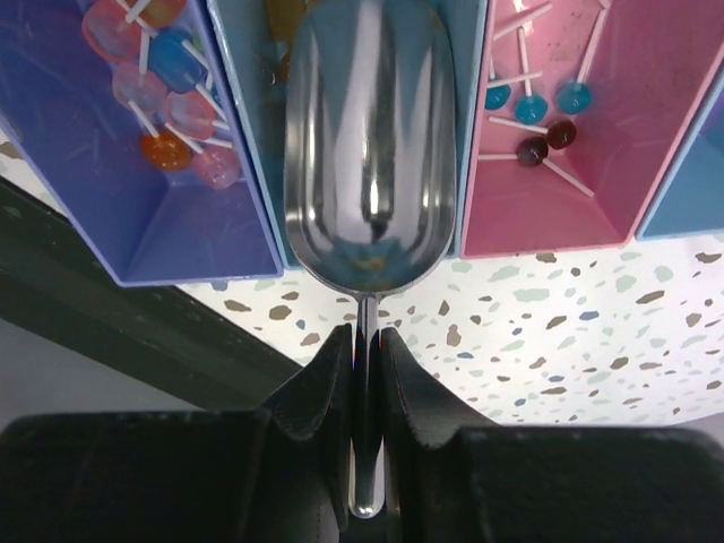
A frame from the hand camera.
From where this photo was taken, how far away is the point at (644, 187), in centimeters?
It's 17.1 cm away.

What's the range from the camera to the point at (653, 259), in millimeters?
305 mm, roughly.

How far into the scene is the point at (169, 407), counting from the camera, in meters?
Approximately 0.408 m.

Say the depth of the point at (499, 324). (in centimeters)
That's 35.1 cm.

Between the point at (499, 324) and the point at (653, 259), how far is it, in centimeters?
I get 11.6 cm.

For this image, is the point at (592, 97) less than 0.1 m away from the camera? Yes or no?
no

